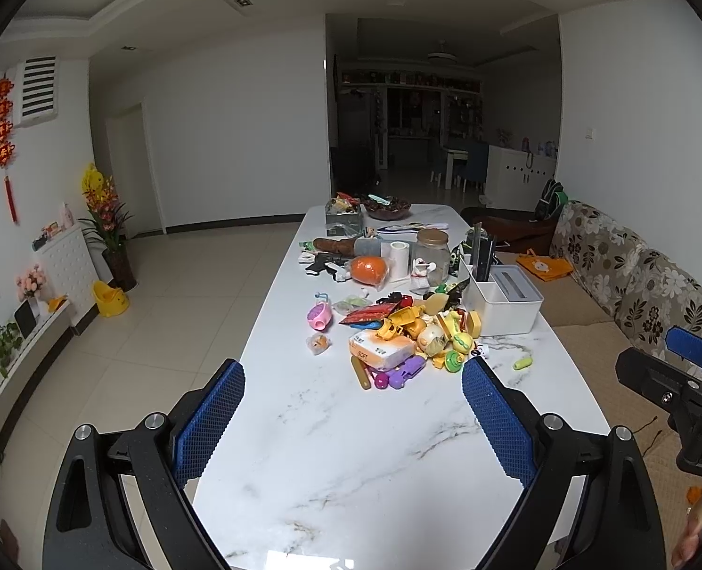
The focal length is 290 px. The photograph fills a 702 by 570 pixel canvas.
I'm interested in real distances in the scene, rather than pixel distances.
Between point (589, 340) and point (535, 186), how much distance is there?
2.91 m

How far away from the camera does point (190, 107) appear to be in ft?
8.64

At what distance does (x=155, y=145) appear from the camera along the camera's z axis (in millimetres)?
2827

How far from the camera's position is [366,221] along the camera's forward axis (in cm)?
134.8

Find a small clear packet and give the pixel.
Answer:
(317, 343)

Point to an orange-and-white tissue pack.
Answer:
(380, 348)

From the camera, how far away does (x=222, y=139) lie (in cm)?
291.7

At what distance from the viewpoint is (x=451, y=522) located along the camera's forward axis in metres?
0.30

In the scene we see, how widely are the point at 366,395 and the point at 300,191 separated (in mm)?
3177

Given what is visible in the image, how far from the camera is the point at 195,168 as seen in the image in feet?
10.09

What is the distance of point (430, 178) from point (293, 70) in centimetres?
372.0

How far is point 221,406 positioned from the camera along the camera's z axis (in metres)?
0.09

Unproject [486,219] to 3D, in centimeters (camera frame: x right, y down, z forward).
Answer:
(96.2, -46.3, 186.1)

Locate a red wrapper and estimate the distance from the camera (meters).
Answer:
[367,314], 0.669 meters

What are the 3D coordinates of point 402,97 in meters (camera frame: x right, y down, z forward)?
(1.173, -4.364, 5.663)

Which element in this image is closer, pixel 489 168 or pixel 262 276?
pixel 262 276

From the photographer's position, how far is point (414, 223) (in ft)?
4.36

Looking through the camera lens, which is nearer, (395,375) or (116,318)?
(395,375)

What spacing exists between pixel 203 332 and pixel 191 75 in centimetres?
304.6

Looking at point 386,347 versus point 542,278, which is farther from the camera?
point 542,278
